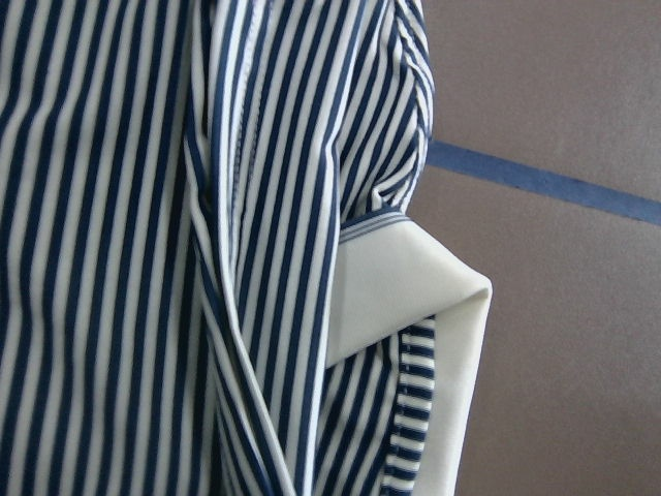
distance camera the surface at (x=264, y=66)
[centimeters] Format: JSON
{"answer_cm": 15.3}

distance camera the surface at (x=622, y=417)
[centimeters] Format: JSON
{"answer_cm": 19.4}

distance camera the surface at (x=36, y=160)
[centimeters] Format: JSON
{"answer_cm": 13.5}

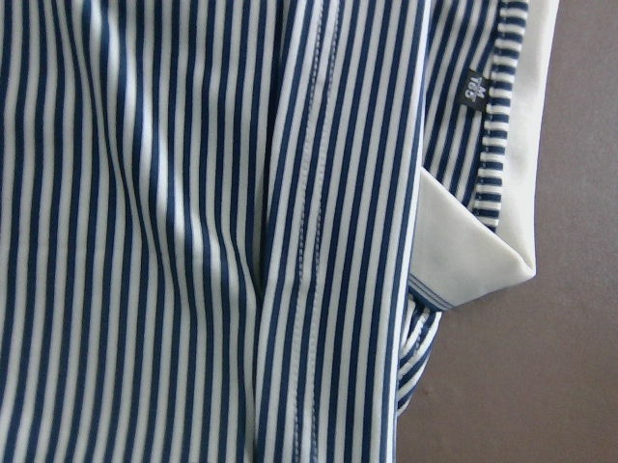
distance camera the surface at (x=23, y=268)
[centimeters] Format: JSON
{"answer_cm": 15.5}

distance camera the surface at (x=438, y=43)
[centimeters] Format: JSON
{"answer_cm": 18.8}

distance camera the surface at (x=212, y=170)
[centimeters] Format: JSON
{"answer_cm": 16.8}

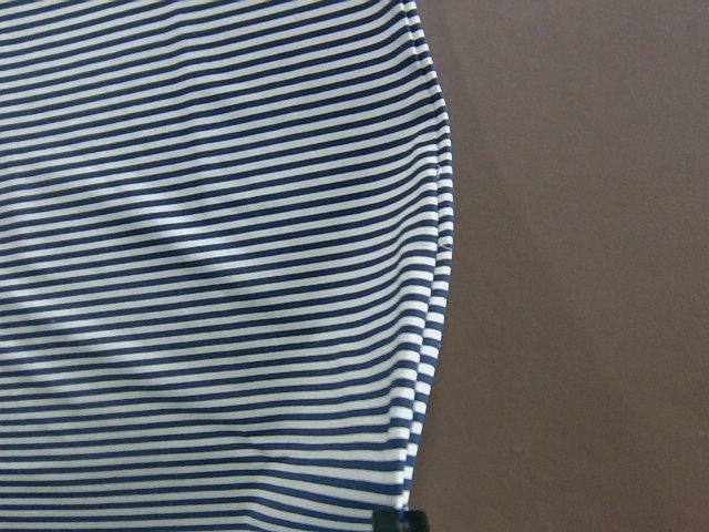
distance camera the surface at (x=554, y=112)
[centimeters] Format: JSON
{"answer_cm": 21.6}

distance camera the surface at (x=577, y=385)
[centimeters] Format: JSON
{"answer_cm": 21.4}

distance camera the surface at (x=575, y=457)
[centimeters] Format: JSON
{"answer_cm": 21.4}

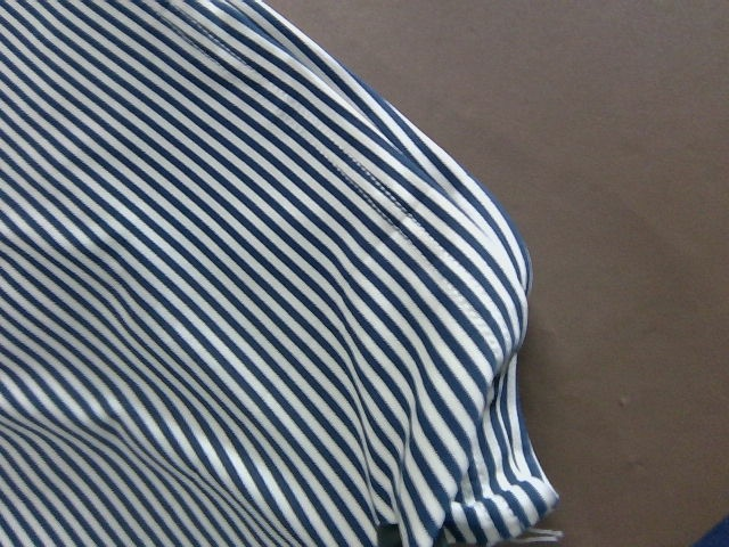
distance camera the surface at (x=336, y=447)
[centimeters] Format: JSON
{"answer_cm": 18.8}

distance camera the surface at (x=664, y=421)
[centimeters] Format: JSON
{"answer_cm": 19.4}

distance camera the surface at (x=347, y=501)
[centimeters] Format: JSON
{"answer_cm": 18.4}

